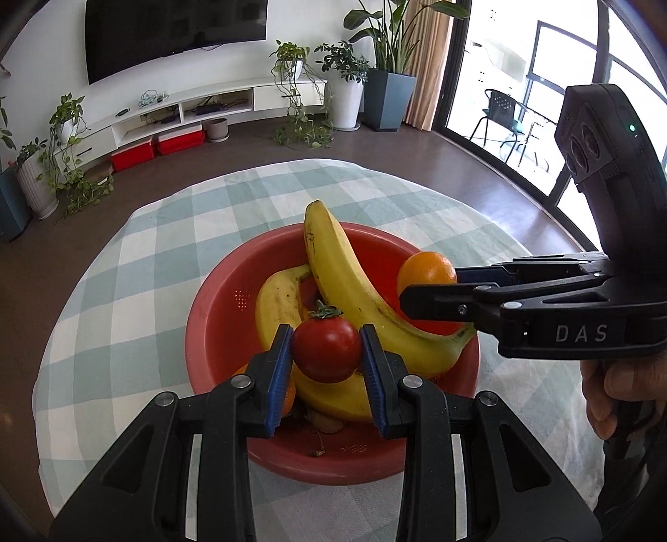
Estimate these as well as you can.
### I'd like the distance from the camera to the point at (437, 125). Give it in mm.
2172 mm

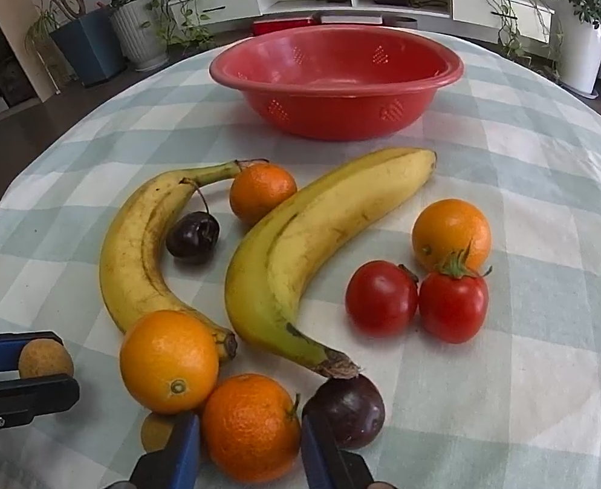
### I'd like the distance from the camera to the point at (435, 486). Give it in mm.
107 mm

